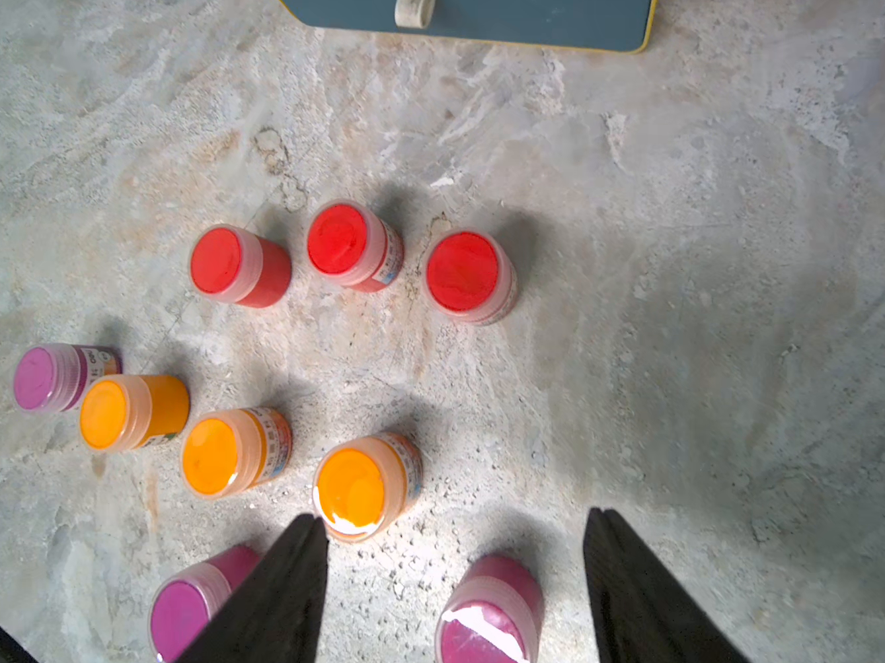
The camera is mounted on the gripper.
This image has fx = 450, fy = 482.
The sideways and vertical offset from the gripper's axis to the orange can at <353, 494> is 3 cm to the left and 5 cm down.
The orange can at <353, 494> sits 8 cm from the gripper's fingertips.
